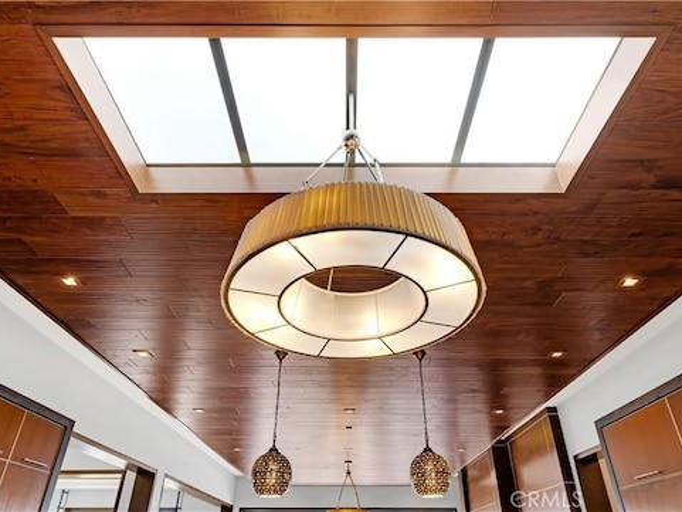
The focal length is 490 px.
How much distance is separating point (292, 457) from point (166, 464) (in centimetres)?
175

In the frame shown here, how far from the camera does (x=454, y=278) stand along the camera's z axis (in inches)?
55.6

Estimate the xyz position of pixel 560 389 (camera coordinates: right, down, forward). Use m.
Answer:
(1.89, 1.15, 4.16)

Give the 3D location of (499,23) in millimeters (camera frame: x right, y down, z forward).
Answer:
(461, -675, 1408)

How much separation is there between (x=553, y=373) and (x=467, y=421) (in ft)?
5.19

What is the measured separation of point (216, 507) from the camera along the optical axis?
8825mm

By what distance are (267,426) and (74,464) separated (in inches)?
112

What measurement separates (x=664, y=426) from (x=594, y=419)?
1209 mm

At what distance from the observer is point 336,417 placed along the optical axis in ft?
15.8

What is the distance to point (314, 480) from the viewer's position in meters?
8.69

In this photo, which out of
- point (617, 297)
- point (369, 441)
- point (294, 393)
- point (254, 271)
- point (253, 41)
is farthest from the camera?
point (369, 441)

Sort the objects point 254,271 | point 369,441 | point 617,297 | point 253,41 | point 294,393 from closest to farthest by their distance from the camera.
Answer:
point 254,271
point 253,41
point 617,297
point 294,393
point 369,441

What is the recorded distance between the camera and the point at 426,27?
1.43m

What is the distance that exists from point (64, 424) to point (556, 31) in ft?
12.7

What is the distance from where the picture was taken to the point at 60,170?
6.23ft

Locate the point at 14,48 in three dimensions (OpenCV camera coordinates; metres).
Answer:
(-0.97, -0.61, 1.48)

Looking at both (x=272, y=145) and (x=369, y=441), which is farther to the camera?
(x=369, y=441)

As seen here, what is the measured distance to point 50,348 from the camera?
11.7 feet

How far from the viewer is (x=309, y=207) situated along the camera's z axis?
1.26 meters

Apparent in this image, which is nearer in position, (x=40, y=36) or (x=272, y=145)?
(x=40, y=36)

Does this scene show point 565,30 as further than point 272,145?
No

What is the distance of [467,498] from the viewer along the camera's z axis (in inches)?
307

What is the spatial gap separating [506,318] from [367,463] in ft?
16.6
